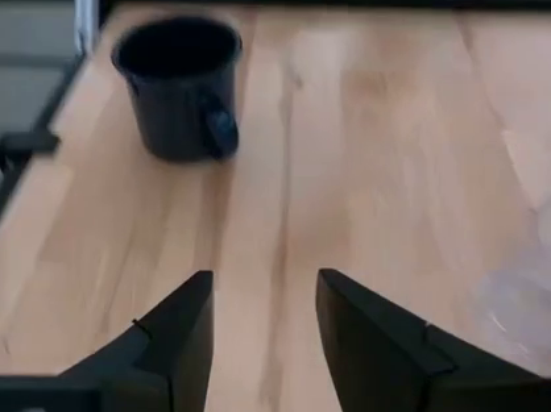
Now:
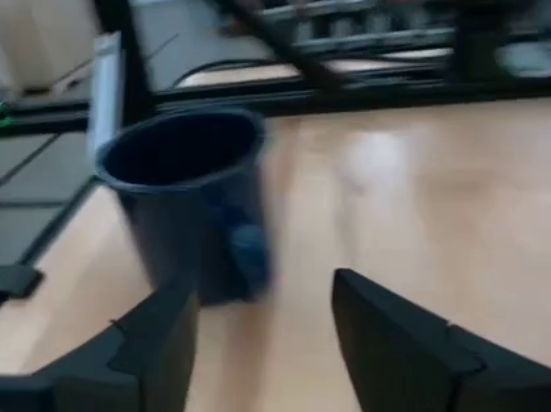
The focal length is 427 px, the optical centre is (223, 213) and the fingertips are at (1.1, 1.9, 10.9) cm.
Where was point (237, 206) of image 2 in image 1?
[217, 97]
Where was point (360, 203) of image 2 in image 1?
[298, 94]
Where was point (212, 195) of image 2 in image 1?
[201, 90]
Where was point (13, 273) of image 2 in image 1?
[34, 137]
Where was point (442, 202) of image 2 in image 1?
[358, 101]
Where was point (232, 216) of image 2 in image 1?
[213, 105]
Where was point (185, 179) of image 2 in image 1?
[180, 75]
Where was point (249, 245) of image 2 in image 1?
[226, 129]
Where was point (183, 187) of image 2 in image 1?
[181, 84]
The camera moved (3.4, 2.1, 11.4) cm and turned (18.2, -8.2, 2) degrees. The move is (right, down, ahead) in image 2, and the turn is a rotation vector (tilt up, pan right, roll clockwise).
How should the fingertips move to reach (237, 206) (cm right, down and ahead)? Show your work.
Same point in image 1: (217, 97)
Lens distortion: small
With the camera's turn undone = (217, 97) rotated by (-18.2, 8.2, -2) degrees = (276, 234)
Parallax in x = 276 - 237 = 39 px
Pixels from centre = 276 - 223 = 53 px
Depth = (focal length · move right - pixels from centre · move ahead) / parallax = (427 · 3.4 - 53 · 11.4) / 39 = (1451.8 - 604.2) / 39 = 847.6 / 39 = 21.7 cm
Right of the camera = (x - centre x) · depth / focal length = (237 - 223) · 21.7 / 427 = 0.7 cm
Down from the camera = (y - centre y) · depth / focal length = (206 - 213) · 21.7 / 427 = -0.4 cm
From the fingertips = (right, down, depth) - fingertips = (0.7, -0.4, 21.7) - (1.1, 1.9, 10.9) = (-0.4, -2.3, 10.8) cm
Between the fingers? no
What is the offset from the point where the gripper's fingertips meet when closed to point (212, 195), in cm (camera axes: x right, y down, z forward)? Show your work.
Same point in image 1: (201, 90)
Lens distortion: small
With the camera's turn undone = (201, 90) rotated by (-18.2, 8.2, -2) degrees = (261, 229)
Parallax in x = 261 - 212 = 49 px
Pixels from centre = 261 - 223 = 38 px
Depth = (focal length · move right - pixels from centre · move ahead) / parallax = (427 · 3.4 - 38 · 11.4) / 49 = (1451.8 - 433.2) / 49 = 1018.6 / 49 = 20.8 cm
Right of the camera = (x - centre x) · depth / focal length = (212 - 223) · 20.8 / 427 = -0.5 cm
Down from the camera = (y - centre y) · depth / focal length = (195 - 213) · 20.8 / 427 = -0.9 cm
From the fingertips = (right, down, depth) - fingertips = (-0.5, -0.9, 20.8) - (1.1, 1.9, 10.9) = (-1.6, -2.8, 9.9) cm
Between the fingers? no
